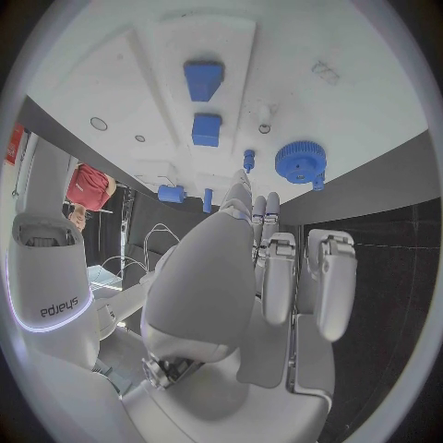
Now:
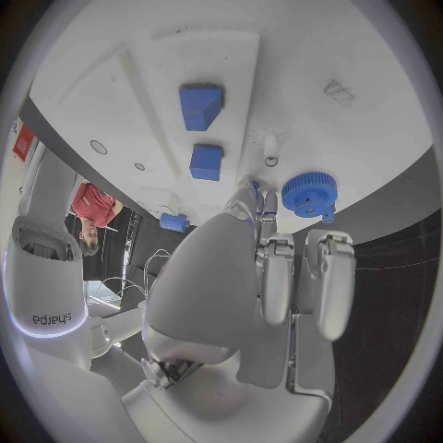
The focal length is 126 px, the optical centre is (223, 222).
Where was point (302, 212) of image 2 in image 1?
[293, 178]
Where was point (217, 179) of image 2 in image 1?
[216, 145]
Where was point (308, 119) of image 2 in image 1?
[298, 93]
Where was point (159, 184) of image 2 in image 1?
[158, 155]
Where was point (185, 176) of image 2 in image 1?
[184, 145]
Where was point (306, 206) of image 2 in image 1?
[297, 172]
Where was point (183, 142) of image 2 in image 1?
[184, 113]
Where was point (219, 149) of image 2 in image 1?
[218, 117]
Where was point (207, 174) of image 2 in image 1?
[207, 141]
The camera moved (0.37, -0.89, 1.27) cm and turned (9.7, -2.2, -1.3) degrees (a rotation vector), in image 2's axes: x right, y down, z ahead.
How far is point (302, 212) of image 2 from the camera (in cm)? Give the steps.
Same point in image 1: (293, 178)
Lens distortion: too large to triangulate
Depth ≈ 12.1 cm
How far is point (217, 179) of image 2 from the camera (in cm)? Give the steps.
Same point in image 1: (216, 145)
Lens distortion: too large to triangulate
Depth ≈ 9.2 cm
